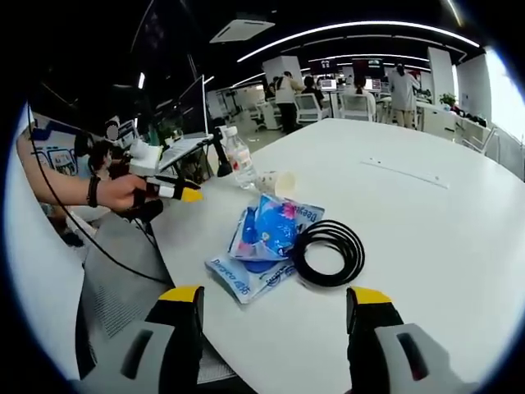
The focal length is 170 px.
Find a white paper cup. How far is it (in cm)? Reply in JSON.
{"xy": [277, 184], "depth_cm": 37.4}
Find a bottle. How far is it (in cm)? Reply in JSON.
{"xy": [238, 152], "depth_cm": 42.2}
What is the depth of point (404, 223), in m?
0.260
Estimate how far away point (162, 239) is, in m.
0.400
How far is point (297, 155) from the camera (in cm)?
60.8
